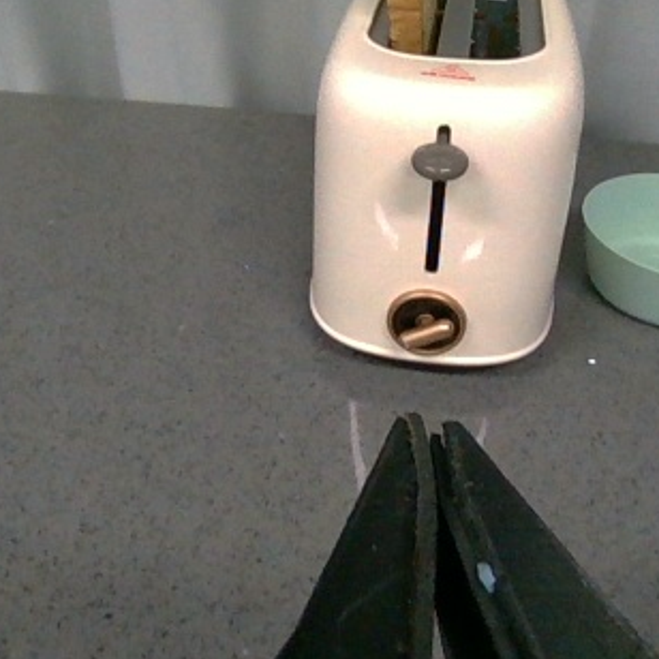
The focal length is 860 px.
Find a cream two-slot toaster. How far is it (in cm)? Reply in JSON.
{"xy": [443, 148], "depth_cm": 35.7}
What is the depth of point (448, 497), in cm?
8.3
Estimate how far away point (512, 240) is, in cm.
39.7
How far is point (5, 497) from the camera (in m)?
0.382
